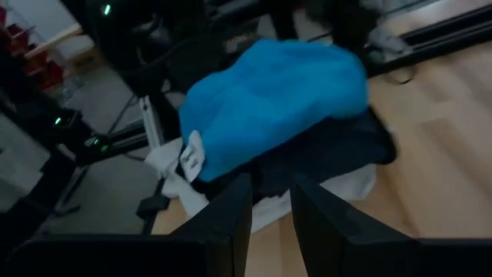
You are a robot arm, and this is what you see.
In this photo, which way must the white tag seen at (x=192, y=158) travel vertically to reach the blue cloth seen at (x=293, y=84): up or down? Up.
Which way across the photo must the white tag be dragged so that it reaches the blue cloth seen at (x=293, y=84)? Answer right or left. Right.
